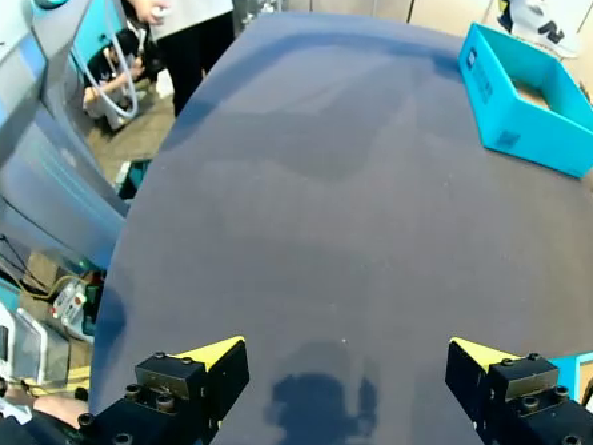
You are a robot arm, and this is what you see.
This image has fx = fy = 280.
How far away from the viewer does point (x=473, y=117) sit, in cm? It's about 49.1 cm away.
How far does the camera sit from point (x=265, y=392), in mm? Approximately 306 mm.
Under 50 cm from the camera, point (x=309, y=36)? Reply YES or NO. NO
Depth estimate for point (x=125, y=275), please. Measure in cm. The depth is 39.7 cm.
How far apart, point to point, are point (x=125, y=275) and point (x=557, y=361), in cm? roughly 70.9 cm
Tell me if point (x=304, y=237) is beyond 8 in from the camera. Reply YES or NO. YES
